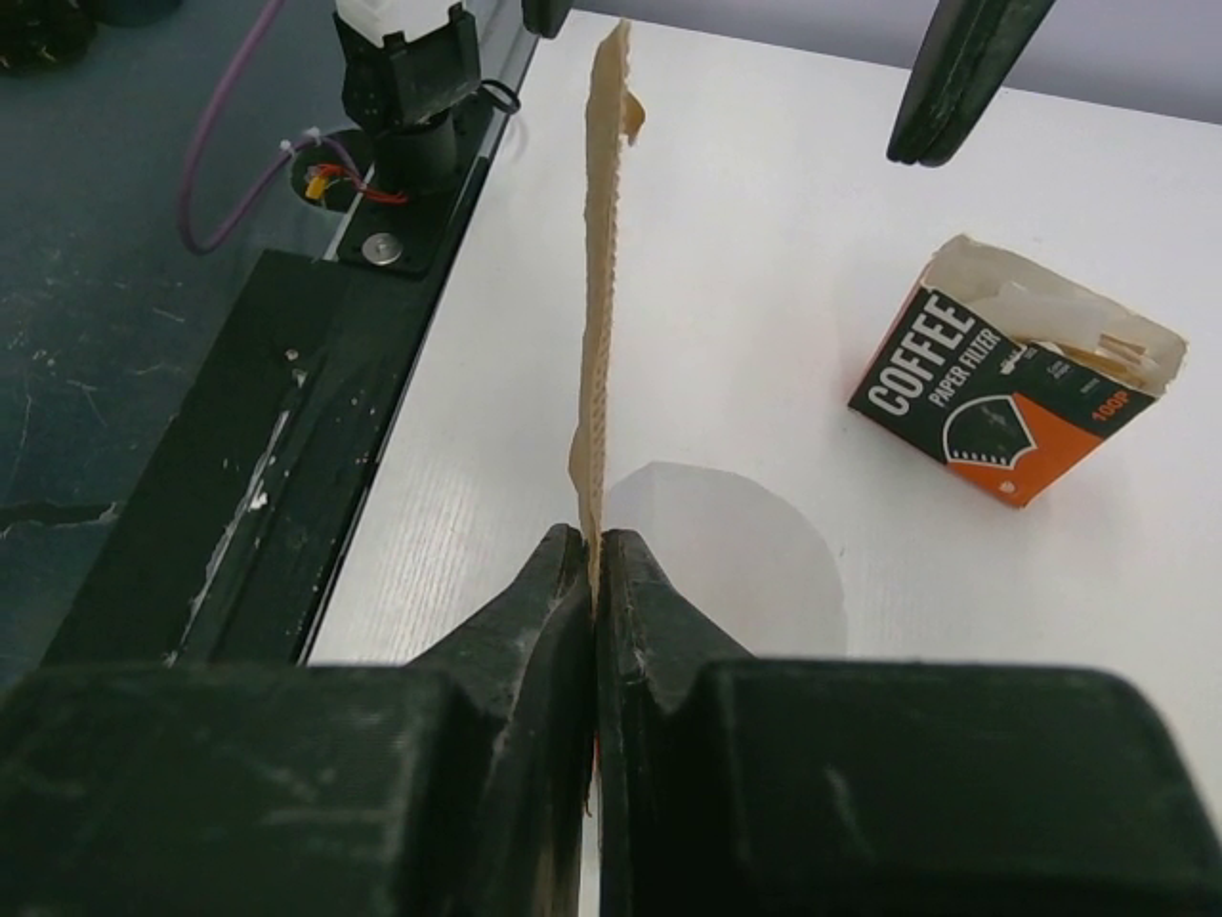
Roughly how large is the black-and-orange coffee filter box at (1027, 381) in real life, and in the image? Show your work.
Actual size ≈ 13.2 cm
Endpoints: (903, 309), (1115, 432)
Apparent size = √((1115 − 903)² + (432 − 309)²) = 245 px
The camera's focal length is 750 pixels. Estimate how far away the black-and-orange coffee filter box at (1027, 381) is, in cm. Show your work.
Distance from the camera = focal length × actual size ÷ apparent size = 750 × 13.2 ÷ 245 = 40.4 cm
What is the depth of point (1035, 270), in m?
0.421
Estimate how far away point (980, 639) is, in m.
0.453
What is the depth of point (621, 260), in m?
0.575
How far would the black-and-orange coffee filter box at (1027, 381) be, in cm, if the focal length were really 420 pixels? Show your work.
Distance from the camera = focal length × actual size ÷ apparent size = 420 × 13.2 ÷ 245 = 22.6 cm
